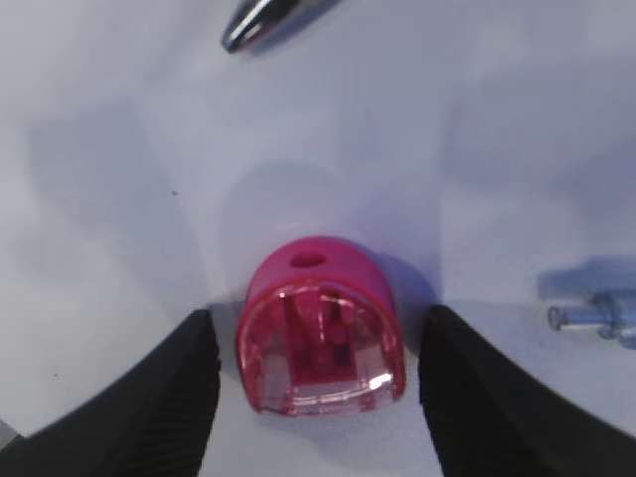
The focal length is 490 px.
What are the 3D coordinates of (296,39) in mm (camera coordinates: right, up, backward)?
(-5, 35, -96)

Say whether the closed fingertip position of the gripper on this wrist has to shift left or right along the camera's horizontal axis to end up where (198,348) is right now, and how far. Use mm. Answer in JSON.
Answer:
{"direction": "left", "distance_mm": 24}

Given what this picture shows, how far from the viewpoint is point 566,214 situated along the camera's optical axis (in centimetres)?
10.9

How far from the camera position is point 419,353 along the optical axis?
0.119 metres

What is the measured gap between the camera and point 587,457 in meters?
0.062

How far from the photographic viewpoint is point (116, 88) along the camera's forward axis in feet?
0.332

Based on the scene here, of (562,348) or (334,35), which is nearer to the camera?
(334,35)

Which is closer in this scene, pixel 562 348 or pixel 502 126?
pixel 502 126

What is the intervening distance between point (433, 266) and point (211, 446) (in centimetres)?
8.3

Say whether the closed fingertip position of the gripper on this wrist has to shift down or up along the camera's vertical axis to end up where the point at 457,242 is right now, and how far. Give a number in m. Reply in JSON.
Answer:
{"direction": "up", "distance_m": 0.020}

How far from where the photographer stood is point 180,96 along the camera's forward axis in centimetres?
10.1

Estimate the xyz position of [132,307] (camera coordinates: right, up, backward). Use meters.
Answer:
(-0.047, -0.022, -0.123)

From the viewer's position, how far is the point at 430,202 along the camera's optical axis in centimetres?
10.9

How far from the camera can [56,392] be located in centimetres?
13.5

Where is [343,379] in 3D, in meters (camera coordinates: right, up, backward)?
(0.005, -0.036, -0.110)

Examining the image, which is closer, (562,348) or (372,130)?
(372,130)

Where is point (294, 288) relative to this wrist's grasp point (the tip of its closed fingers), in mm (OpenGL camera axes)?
(-4, 11, 23)

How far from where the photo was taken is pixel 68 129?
105 mm

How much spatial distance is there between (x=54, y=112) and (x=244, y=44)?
45mm

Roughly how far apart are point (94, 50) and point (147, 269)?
0.050 meters

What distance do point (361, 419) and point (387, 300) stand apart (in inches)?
1.92

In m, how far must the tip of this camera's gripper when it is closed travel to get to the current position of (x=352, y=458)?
0.049

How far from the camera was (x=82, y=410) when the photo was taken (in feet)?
0.251

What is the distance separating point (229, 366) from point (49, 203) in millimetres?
59

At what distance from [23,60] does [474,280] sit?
0.109 metres
